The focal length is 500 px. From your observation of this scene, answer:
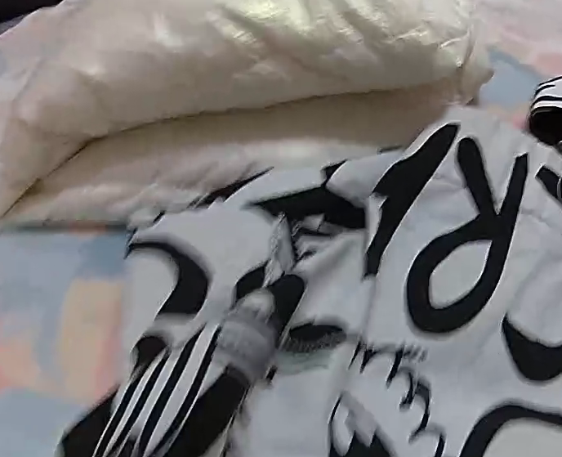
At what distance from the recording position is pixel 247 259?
203 mm

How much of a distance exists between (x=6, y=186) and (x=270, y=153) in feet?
0.54

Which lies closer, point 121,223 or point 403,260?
point 403,260

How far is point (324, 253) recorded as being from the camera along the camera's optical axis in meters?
0.21

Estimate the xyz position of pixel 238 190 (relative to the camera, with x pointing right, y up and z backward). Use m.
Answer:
(-0.020, 0.017, -0.230)

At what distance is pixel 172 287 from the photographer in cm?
19.1

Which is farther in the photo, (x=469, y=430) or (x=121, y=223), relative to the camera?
(x=121, y=223)

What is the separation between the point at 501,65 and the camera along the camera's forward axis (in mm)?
479

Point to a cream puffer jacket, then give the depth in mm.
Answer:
(272,29), 215 mm

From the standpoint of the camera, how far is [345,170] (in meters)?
0.23

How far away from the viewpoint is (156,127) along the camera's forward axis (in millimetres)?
260

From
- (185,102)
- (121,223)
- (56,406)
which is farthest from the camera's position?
(121,223)

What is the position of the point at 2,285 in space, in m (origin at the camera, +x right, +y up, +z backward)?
(-0.156, -0.021, -0.252)

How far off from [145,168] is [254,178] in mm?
65

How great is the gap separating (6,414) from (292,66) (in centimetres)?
19.5

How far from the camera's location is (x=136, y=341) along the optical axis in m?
0.17

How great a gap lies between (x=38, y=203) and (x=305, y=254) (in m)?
0.17

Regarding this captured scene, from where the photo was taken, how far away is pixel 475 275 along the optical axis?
20.3 cm
